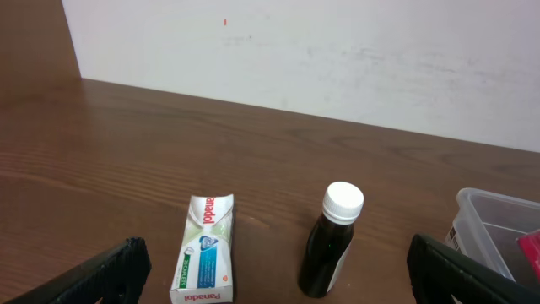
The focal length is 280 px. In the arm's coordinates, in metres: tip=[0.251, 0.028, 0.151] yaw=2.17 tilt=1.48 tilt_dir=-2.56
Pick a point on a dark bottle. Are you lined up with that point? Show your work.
Dark bottle: pixel (331, 236)
Going straight down, the gripper lands: below the picture
Gap right in the picture ≈ 0.061 m
Gap up in the picture ≈ 0.089 m
Picture right, in the arm's axes = (cos(yaw), sin(yaw)) = (cos(2.17), sin(2.17)) = (-0.564, 0.826)
Picture up, in the arm's axes = (-sin(yaw), cos(yaw)) = (-0.826, -0.564)
Move = gap right × picture right + gap up × picture up = 0.061 × (-0.564, 0.826) + 0.089 × (-0.826, -0.564) = (-0.108, 0.000) m
New position = tip + move = (0.251, 0.028) + (-0.108, 0.000) = (0.143, 0.028) m
Length of the move = √((-0.108)² + 0.000²) = 0.108 m
Lined up (within 0.02 m)? 0.108 ≥ 0.02, so no
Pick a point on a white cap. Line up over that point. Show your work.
White cap: pixel (343, 197)
Going straight down, the gripper lands: below the picture
Gap right in the picture ≈ 0.065 m
Gap up in the picture ≈ 0.100 m
Picture right, in the arm's axes = (cos(yaw), sin(yaw)) = (cos(2.17), sin(2.17)) = (-0.564, 0.826)
Picture up, in the arm's axes = (-sin(yaw), cos(yaw)) = (-0.826, -0.564)
Move = gap right × picture right + gap up × picture up = 0.065 × (-0.564, 0.826) + 0.100 × (-0.826, -0.564) = (-0.119, -0.003) m
New position = tip + move = (0.251, 0.028) + (-0.119, -0.003) = (0.132, 0.025) m
Length of the move = √((-0.119)² + (-0.003)²) = 0.119 m
Lined up before moving (within 0.02 m)? 0.119 ≥ 0.02, so no
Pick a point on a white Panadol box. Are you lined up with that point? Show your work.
White Panadol box: pixel (203, 274)
Going straight down, the gripper lands: below the picture
Gap right in the picture ≈ -0.039 m
Gap up in the picture ≈ 0.081 m
Picture right, in the arm's axes = (cos(yaw), sin(yaw)) = (cos(2.17), sin(2.17)) = (-0.564, 0.826)
Picture up, in the arm's axes = (-sin(yaw), cos(yaw)) = (-0.826, -0.564)
Move = gap right × picture right + gap up × picture up = -0.039 × (-0.564, 0.826) + 0.081 × (-0.826, -0.564) = (-0.045, -0.078) m
New position = tip + move = (0.251, 0.028) + (-0.045, -0.078) = (0.206, -0.050) m
Length of the move = √((-0.045)² + (-0.078)²) = 0.090 m
Lined up (within 0.02 m)? 0.090 ≥ 0.02, so no
